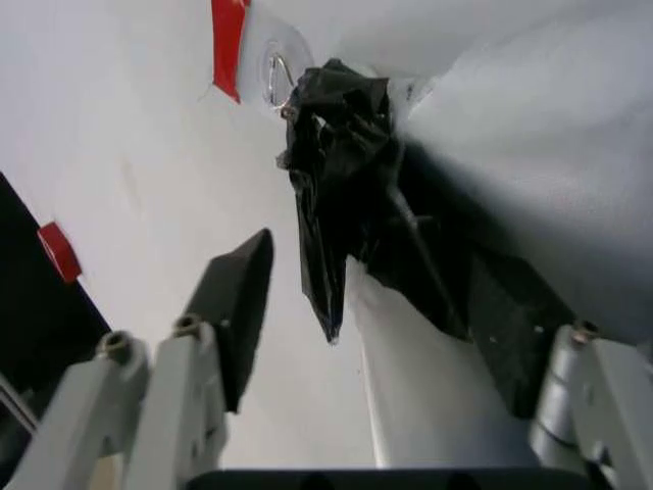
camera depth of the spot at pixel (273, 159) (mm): 217
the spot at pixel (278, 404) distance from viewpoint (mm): 365
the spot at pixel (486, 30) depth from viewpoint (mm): 117
